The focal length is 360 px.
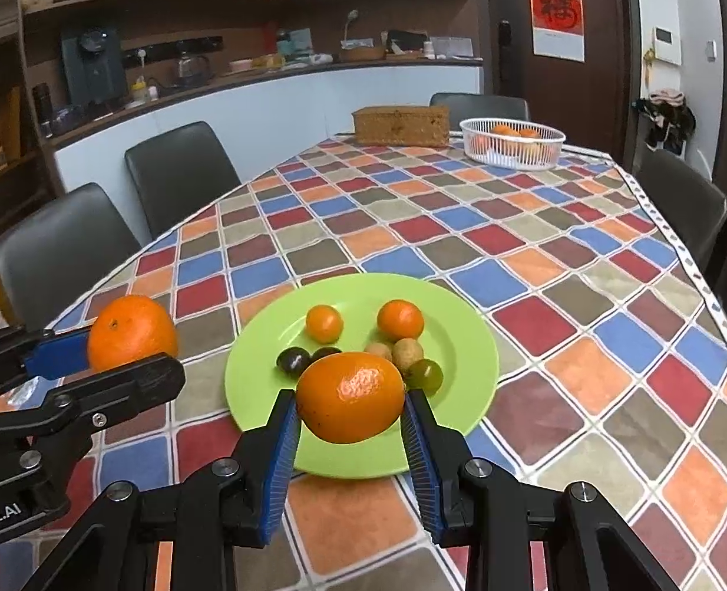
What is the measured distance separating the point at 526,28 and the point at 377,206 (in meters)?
2.04

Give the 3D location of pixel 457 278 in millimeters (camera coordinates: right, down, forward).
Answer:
(103, -19, 391)

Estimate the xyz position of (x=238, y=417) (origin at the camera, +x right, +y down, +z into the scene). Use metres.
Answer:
(-0.089, 0.087, 0.238)

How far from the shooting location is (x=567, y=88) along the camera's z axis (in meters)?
1.71

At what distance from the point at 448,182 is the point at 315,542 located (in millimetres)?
621

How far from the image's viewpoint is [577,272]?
1.264 ft

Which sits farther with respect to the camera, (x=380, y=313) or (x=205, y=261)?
(x=205, y=261)

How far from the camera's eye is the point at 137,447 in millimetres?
235

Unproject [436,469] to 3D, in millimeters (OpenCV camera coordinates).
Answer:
(18, 42, 79)

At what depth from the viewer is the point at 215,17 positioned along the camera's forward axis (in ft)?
4.72

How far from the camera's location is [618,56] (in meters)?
1.43

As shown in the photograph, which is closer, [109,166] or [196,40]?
[109,166]

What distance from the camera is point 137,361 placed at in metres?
0.11

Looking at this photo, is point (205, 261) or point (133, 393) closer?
point (133, 393)

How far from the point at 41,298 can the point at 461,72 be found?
77.64 inches

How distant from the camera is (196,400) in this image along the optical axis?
0.910 feet

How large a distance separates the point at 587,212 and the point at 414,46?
1730mm

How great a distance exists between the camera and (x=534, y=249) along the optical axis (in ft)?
1.42

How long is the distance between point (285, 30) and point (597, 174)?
2191 mm

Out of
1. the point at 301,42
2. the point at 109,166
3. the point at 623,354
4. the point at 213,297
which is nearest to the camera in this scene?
the point at 623,354

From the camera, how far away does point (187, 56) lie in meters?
1.31

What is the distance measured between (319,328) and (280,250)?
0.20 metres

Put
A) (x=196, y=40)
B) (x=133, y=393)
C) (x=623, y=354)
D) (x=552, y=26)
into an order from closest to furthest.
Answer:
(x=133, y=393), (x=623, y=354), (x=196, y=40), (x=552, y=26)
